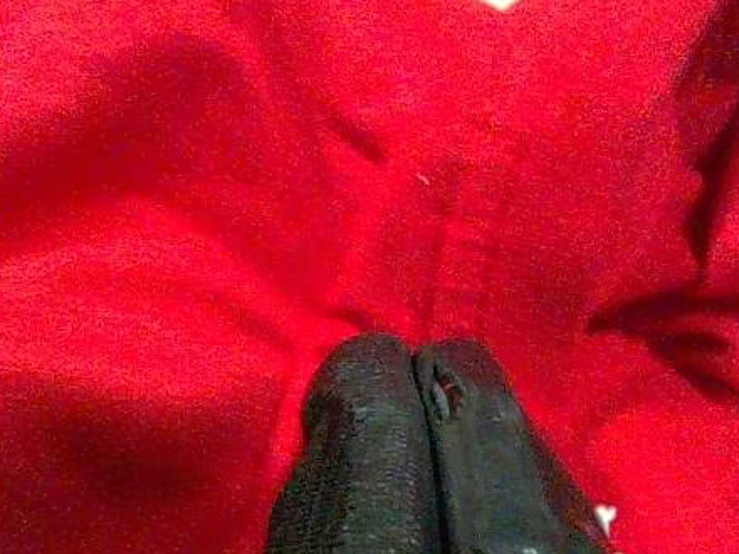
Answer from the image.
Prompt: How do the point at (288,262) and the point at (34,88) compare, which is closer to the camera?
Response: The point at (34,88).

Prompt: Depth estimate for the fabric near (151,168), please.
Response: ~97 mm.

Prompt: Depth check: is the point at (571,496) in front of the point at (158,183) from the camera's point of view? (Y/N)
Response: Y.

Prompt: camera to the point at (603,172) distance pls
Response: ~94 mm.

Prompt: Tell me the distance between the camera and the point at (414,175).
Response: ~102 mm.

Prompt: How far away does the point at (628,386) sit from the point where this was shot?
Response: ~108 mm.

